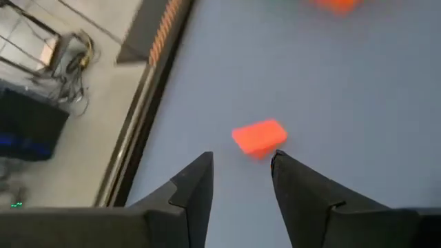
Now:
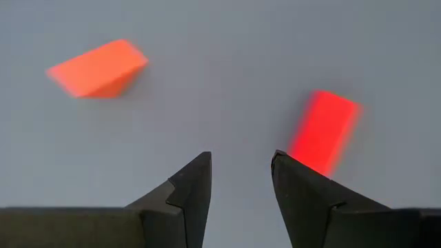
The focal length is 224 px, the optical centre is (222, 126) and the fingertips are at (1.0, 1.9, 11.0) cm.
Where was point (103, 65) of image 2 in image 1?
[262, 134]
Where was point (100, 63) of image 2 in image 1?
[261, 132]
